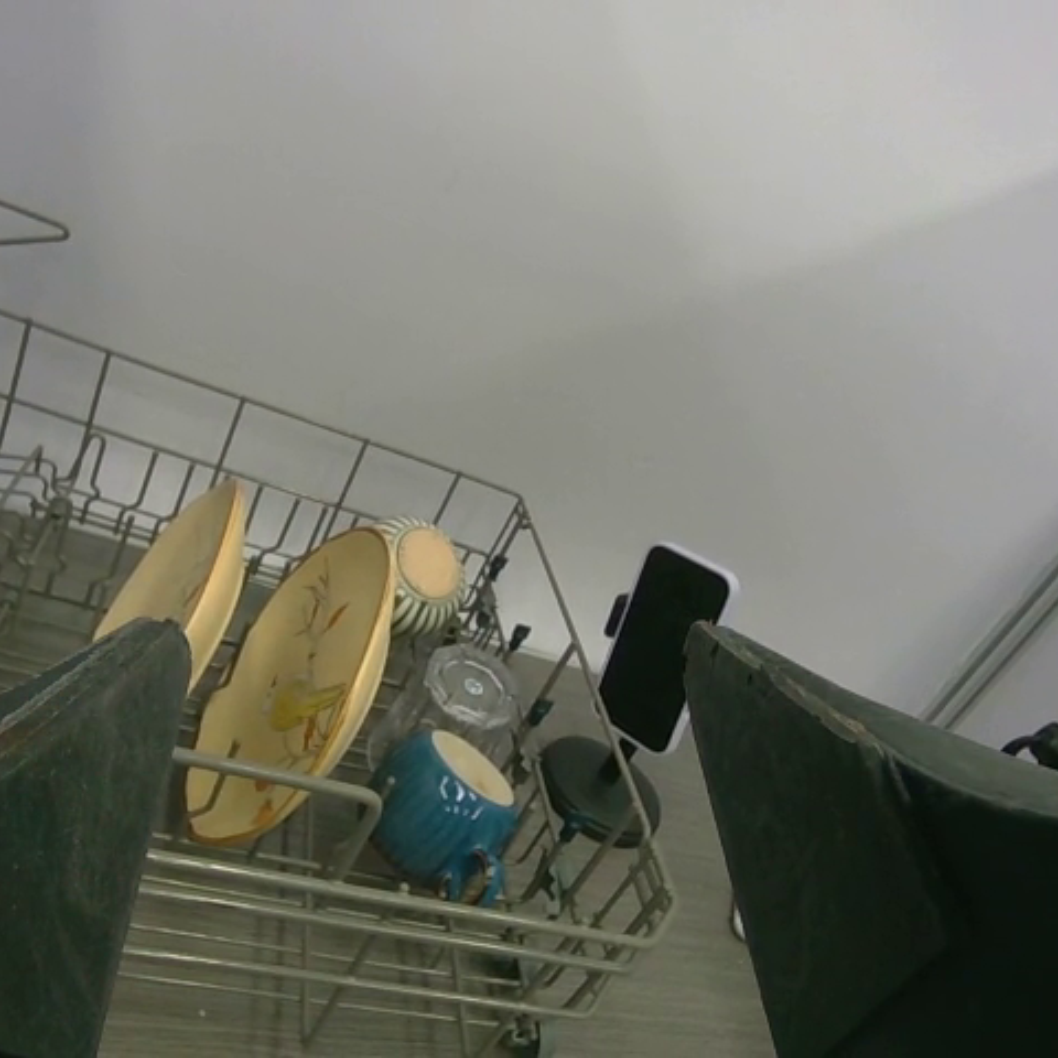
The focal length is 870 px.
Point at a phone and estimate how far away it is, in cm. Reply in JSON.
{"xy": [684, 589], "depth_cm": 61.0}
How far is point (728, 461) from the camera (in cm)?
84.4
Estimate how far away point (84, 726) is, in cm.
10.7
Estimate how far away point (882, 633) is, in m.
0.992
